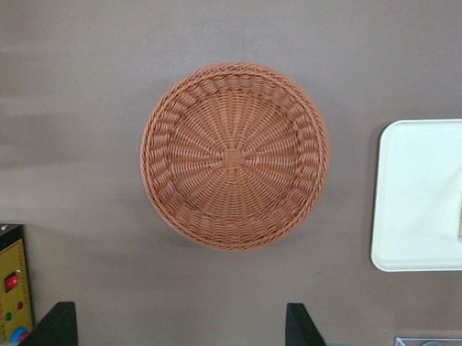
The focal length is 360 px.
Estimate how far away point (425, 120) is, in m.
0.58
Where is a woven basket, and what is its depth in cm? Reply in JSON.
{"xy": [236, 156], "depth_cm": 59.2}
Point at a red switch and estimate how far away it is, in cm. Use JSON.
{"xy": [12, 282], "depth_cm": 61.0}
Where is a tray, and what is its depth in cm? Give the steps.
Location: (419, 200)
Edges: (436, 120), (436, 269)
Size in pixels = 269 - 120 = 149 px
Physical size ≈ 26.6 cm
Distance = focal length · physical size / size in pixels = 360 · 26.6 / 149 = 64.3 cm
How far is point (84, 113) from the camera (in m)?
0.60
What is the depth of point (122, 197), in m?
0.63
